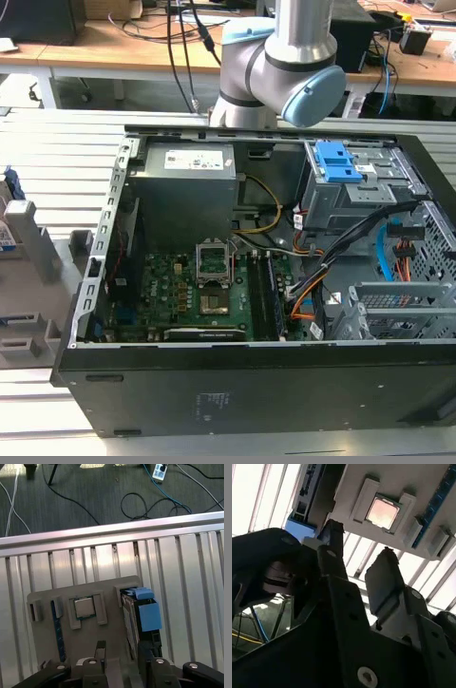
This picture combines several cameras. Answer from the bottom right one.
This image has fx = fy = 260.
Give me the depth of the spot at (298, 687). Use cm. 6.4cm.
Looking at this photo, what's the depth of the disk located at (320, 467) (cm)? 15.7cm.
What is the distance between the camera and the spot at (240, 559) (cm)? 8.8cm.
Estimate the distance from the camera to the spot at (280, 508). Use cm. 33.4cm.
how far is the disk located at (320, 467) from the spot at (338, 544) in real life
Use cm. 5.4cm.
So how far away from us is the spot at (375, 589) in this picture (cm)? 14.1cm.
